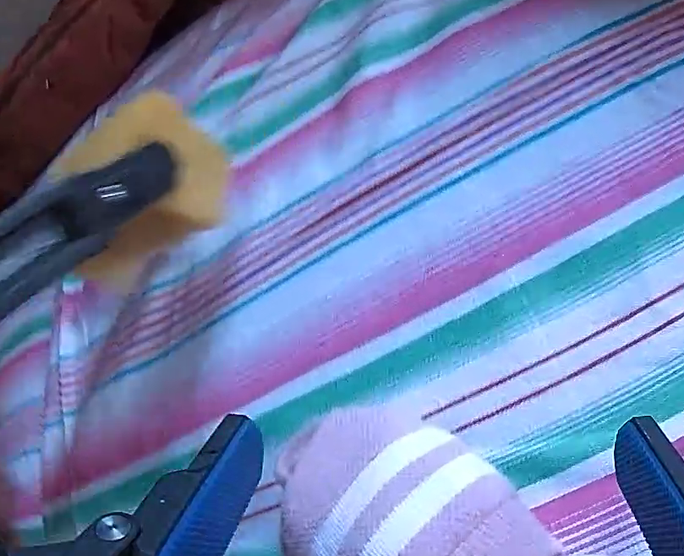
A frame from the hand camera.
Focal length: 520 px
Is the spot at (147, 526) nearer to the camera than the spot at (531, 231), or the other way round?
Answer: The spot at (147, 526), it seems.
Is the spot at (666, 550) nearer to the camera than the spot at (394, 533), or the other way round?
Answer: The spot at (666, 550), it seems.
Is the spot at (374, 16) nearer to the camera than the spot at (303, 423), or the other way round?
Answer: The spot at (303, 423), it seems.
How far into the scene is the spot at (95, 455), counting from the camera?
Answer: 218 mm, roughly.
